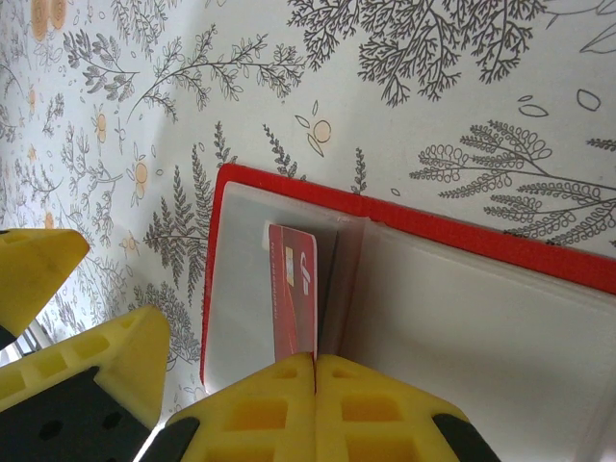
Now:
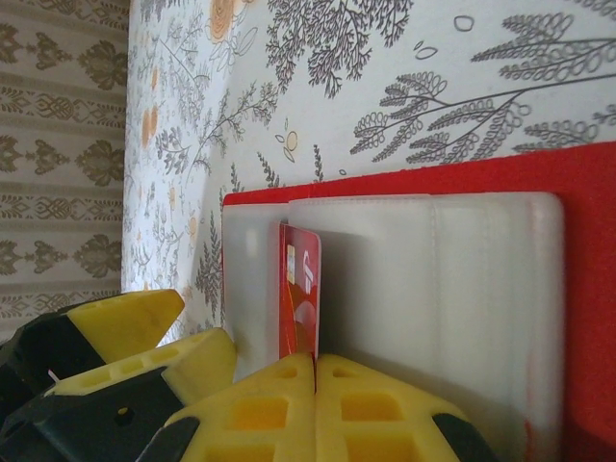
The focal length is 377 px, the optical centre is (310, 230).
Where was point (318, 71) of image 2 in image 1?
[374, 66]
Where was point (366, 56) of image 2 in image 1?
[450, 79]
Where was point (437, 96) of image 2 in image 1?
[536, 161]
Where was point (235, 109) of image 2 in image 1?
[226, 56]
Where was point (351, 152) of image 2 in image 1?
[411, 176]
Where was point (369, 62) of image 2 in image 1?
[453, 87]
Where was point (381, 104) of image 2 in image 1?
[462, 141]
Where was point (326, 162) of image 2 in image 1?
[373, 173]
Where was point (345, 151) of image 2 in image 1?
[402, 171]
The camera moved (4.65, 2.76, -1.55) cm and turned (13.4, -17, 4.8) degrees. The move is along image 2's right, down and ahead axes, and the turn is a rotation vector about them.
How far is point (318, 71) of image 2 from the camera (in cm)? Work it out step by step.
In image 1: (374, 66)
Lens distortion: small
Without the rotation = (374, 66) rotated by (-13.4, 17, -4.8) degrees = (478, 144)
Shift in x = 478 - 318 = 160 px
Pixels from centre = 478 - 310 = 168 px
Depth = (focal length × move right - pixels from centre × move ahead) / shift = (377 × 4.65 - 168 × (-1.55)) / 160 = (1753.05 - (-260.4)) / 160 = 2013.45 / 160 = 12.6 cm
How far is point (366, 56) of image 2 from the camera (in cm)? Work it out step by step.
In image 1: (450, 79)
Lens distortion: small
Without the rotation = (450, 79) rotated by (-13.4, 17, -4.8) degrees = (569, 142)
Shift in x = 569 - 366 = 203 px
Pixels from centre = 569 - 310 = 259 px
Depth = (focal length × move right - pixels from centre × move ahead) / shift = (377 × 4.65 - 259 × (-1.55)) / 203 = (1753.05 - (-401.45)) / 203 = 2154.5 / 203 = 10.6 cm
